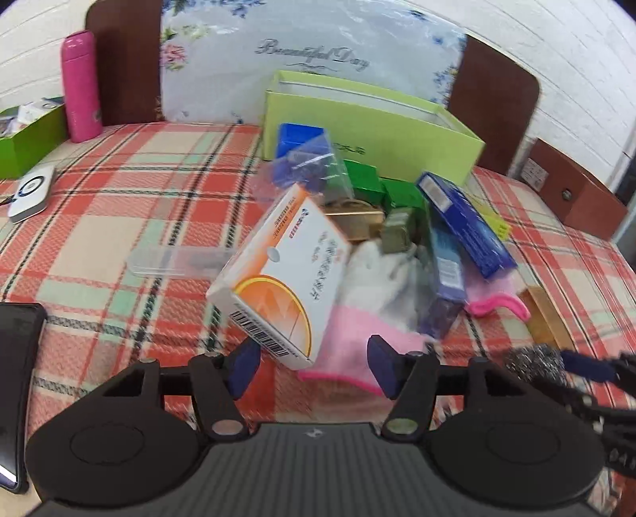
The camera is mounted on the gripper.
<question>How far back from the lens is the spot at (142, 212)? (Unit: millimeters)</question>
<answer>247 millimeters</answer>
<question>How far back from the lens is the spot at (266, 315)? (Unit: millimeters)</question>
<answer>140 millimeters</answer>
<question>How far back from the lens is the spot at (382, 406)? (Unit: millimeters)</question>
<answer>165 millimeters</answer>
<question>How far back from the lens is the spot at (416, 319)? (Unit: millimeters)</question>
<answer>199 millimeters</answer>
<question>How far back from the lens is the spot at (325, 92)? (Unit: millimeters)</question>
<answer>409 millimeters</answer>
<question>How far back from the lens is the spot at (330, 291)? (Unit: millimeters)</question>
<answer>182 millimeters</answer>
